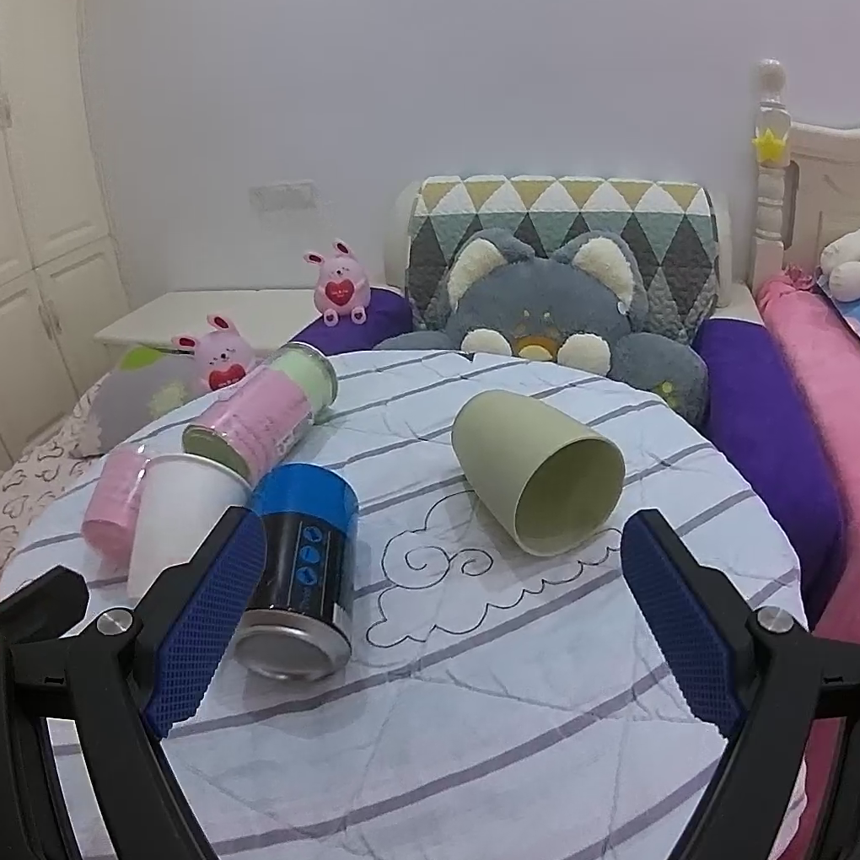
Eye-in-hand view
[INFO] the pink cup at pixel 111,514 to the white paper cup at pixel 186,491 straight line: 73 millimeters
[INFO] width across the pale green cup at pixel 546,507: 72 millimeters
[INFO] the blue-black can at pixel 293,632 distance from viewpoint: 207 millimeters
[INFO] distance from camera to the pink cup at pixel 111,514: 279 millimeters
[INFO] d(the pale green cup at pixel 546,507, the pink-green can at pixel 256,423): 210 millimeters
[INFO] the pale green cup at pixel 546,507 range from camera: 319 millimeters
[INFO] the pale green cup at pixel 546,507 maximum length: 117 millimeters
